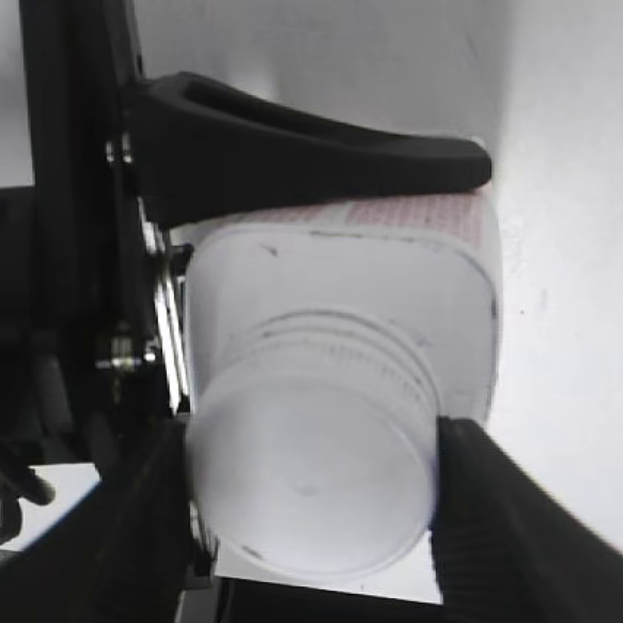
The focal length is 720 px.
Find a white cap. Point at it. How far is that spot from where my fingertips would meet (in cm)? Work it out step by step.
Where the fingertips would meet: pixel (313, 474), depth ≈ 12.1 cm
White cap: pixel (312, 435), depth ≈ 10.0 cm
Forward = object depth − fingertip depth = 10.0 − 12.1 = -2.1 cm
Right of the fingertips ≈ 0.0 cm
Down from the fingertips ≈ -1.0 cm
Distance = √(forward² + right² + down²) = √((-2.1)² + 0.0² + (-1.0)²) = 2.3 cm
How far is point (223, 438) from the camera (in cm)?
10.3
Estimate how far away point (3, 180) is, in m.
0.231
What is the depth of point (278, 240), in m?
0.119
